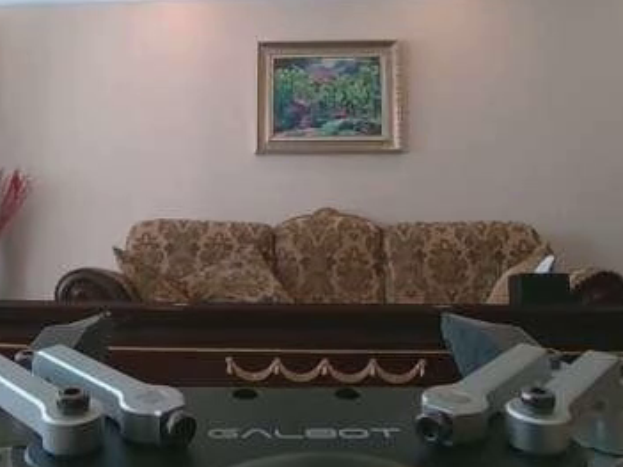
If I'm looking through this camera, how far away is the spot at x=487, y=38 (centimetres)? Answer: 391.1 cm
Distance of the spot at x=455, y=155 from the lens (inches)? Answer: 150.9 in
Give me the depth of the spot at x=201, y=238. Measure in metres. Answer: 3.462 m
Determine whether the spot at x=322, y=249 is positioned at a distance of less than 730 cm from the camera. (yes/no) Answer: Yes
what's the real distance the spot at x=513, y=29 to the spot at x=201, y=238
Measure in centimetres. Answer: 210.1 cm
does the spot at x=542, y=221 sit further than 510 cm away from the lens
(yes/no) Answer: No
